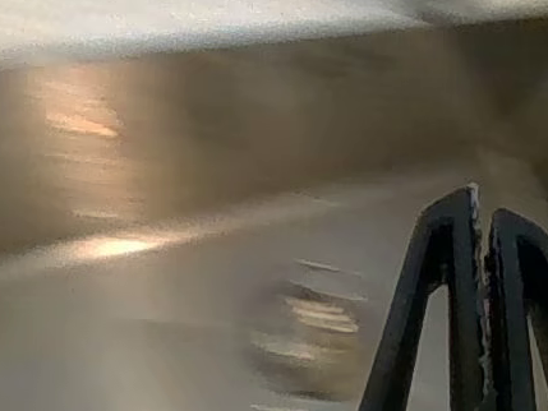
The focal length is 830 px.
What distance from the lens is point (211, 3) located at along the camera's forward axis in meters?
0.424

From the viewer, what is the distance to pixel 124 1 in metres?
0.406

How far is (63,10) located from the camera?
392 millimetres

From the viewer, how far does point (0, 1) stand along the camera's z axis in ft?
1.259
